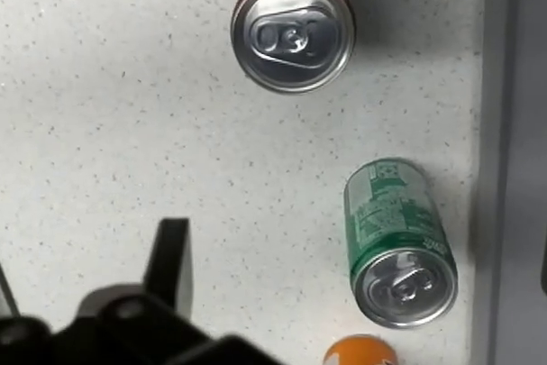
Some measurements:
[INFO] the green can located at (401, 260) est. width: 53mm
[INFO] nearest pick (the green can located at (401, 260), the orange can located at (360, 361)): the green can
[INFO] the orange can located at (360, 361) to the green can located at (401, 260) straight line: 159mm
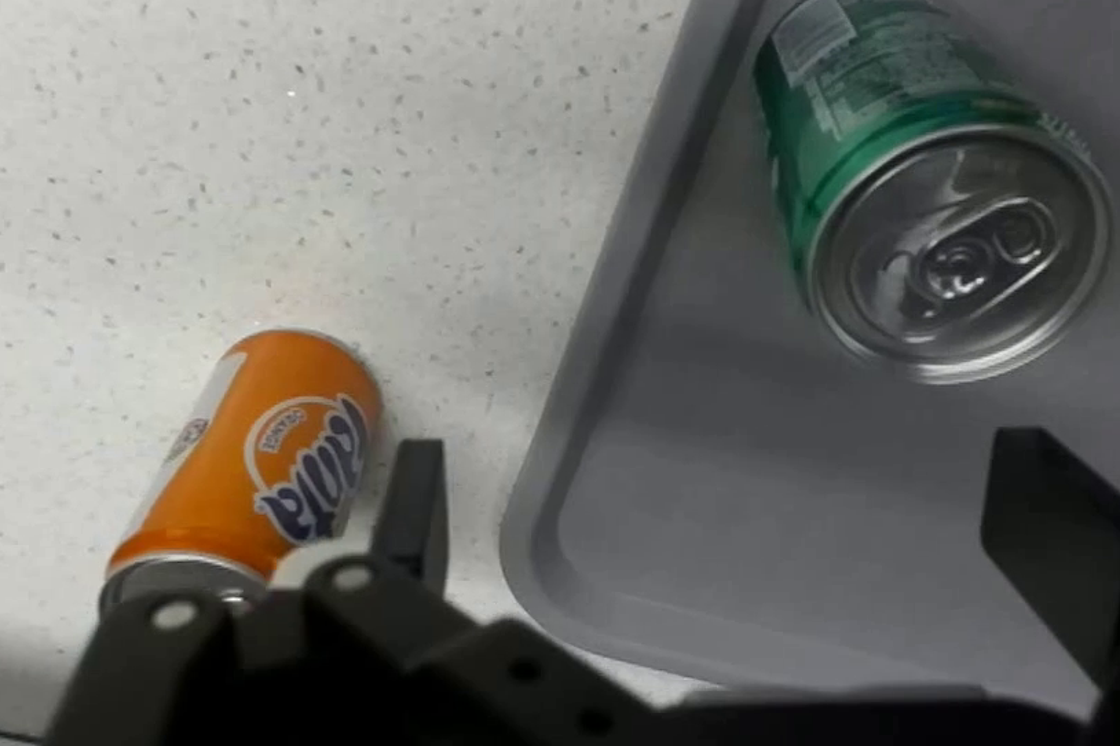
[INFO] nearest pick (the orange can located at (264, 463), the green can located at (943, 201)): the green can
[INFO] the grey tray located at (742, 525) to the orange can located at (264, 463) straight line: 177mm
